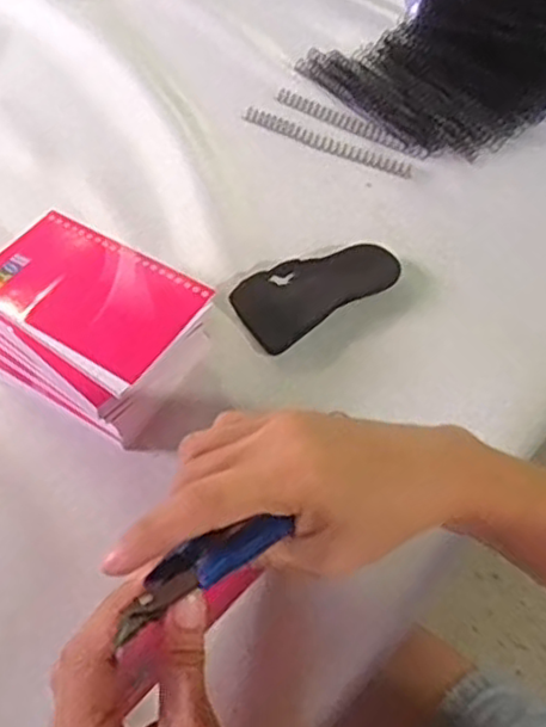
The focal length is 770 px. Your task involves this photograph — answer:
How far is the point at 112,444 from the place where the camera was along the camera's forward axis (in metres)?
0.464

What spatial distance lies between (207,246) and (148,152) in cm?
10.2

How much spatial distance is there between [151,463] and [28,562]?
0.083 meters

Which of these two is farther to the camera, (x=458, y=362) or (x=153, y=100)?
(x=153, y=100)

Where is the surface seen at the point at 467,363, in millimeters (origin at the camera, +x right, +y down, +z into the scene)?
(127, -2, 511)

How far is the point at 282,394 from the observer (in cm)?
48.6

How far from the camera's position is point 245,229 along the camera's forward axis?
57.4 centimetres

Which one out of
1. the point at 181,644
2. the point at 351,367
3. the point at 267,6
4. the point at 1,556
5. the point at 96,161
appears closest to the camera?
the point at 181,644

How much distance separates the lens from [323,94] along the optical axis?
0.656 meters

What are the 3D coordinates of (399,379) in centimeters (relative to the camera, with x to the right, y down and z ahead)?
(8.1, 0.8, 50.3)

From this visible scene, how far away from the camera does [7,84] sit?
25.80 inches

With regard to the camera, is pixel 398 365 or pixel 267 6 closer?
pixel 398 365

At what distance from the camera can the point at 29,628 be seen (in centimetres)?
40.1

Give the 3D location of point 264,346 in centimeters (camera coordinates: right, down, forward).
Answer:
(-0.6, -1.3, 50.1)

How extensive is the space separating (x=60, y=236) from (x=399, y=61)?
14.57 inches

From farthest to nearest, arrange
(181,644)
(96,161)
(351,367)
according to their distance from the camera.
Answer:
(96,161), (351,367), (181,644)

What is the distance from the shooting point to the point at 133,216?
0.569 metres

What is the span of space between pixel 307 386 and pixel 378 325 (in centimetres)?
7.3

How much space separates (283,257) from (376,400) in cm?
13.2

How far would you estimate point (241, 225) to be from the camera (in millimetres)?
578

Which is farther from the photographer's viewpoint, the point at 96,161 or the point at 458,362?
the point at 96,161

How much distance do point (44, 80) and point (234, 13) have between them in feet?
0.676

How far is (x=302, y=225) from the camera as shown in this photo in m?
0.573
